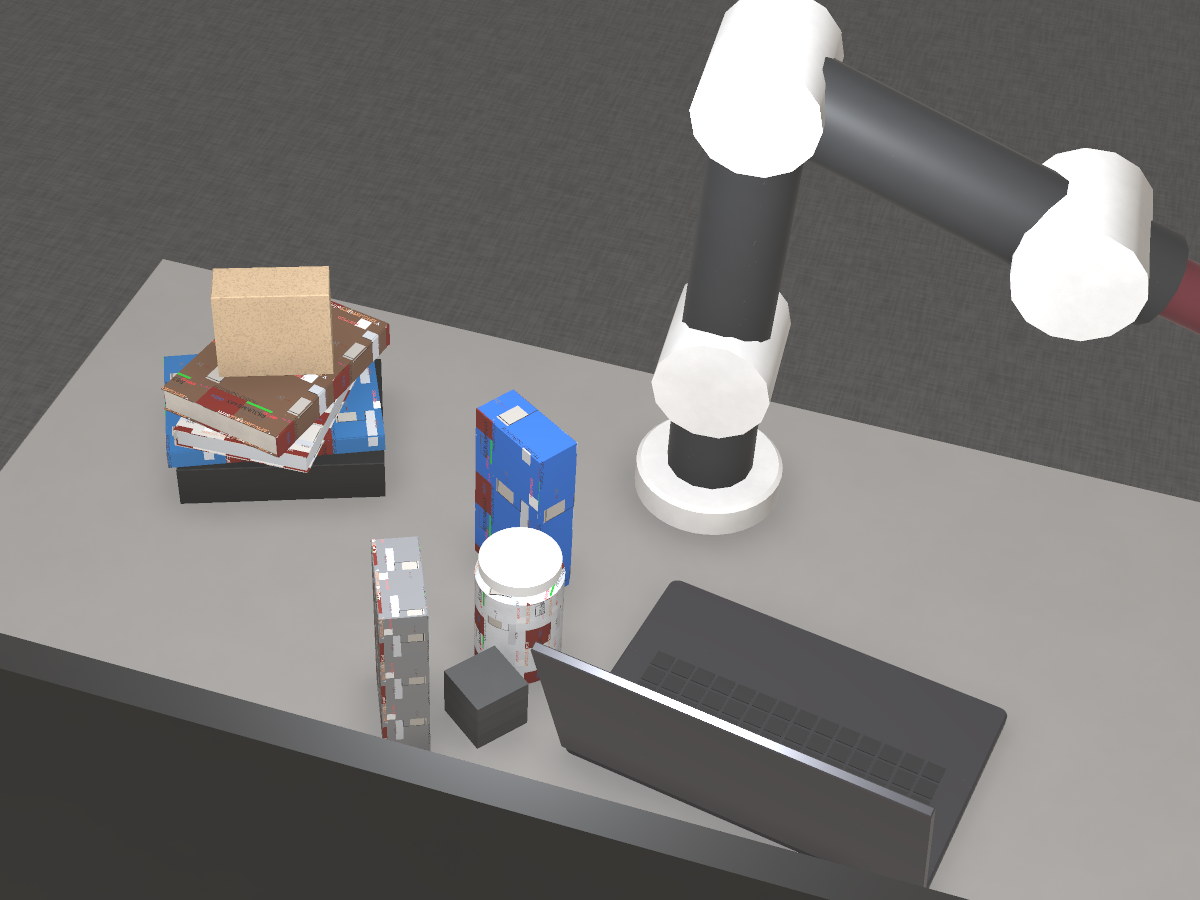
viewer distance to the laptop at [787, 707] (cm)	171
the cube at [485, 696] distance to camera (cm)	165
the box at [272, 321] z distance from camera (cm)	180
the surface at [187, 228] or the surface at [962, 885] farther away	surface at [187, 228]
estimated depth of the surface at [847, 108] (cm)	156
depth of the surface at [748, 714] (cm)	170
